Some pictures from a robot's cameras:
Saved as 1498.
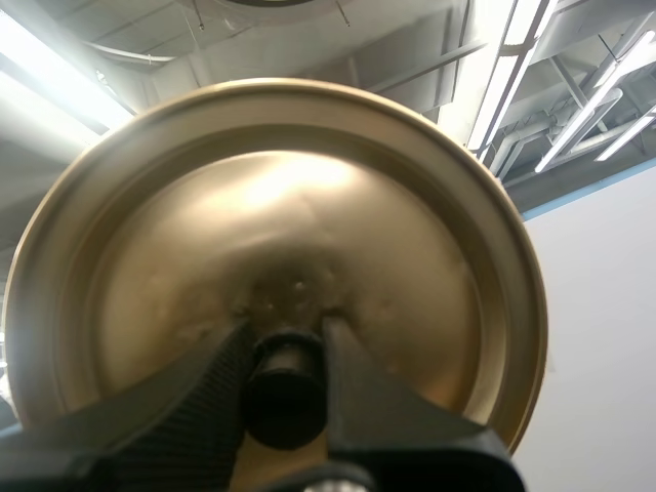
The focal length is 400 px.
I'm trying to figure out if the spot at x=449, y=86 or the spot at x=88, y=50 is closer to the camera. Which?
the spot at x=88, y=50

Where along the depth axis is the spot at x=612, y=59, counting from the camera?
3.50 metres

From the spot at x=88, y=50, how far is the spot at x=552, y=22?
2.39 metres

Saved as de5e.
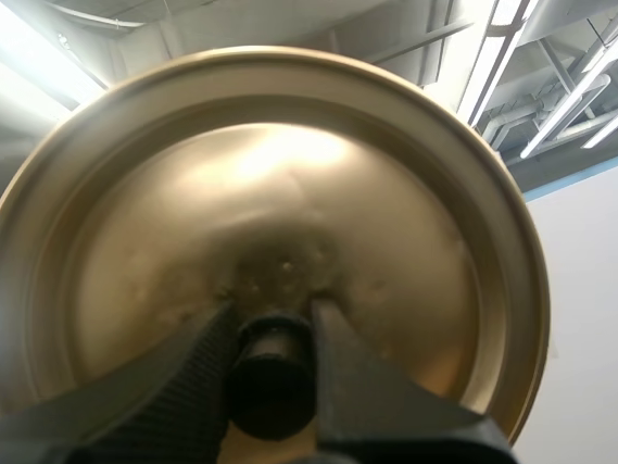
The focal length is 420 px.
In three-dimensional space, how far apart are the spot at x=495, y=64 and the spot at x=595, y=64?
1.54 metres

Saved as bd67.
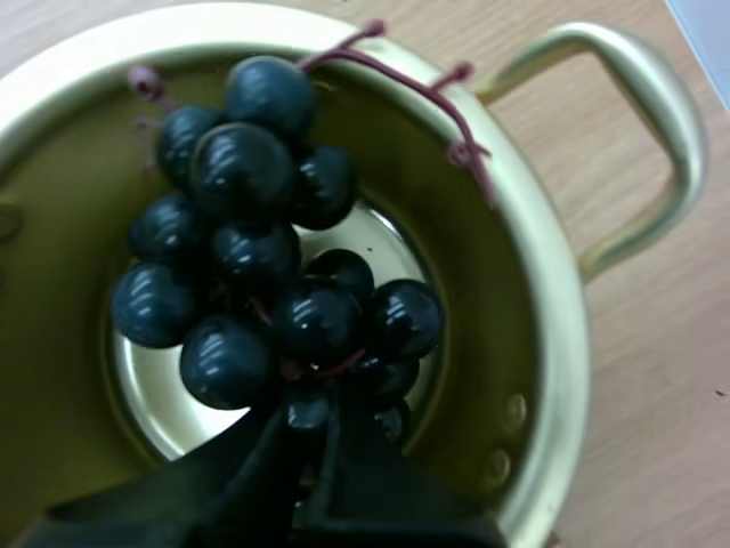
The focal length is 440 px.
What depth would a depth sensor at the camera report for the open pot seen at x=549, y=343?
0.10 metres

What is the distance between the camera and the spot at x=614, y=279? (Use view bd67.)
0.18 metres

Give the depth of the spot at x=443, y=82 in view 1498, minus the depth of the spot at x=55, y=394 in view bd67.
2.22 metres

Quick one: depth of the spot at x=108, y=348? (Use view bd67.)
0.16 metres

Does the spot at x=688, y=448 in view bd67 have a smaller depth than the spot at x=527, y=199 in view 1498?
yes

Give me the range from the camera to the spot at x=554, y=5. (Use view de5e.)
2.25 metres

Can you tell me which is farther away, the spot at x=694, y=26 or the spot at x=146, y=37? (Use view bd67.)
the spot at x=694, y=26

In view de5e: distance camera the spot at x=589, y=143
4.81 metres

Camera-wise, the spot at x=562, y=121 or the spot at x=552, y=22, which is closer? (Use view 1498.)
the spot at x=552, y=22

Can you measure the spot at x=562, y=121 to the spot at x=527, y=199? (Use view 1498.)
1.07 metres

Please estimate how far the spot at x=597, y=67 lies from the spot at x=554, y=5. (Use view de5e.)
1.30 metres

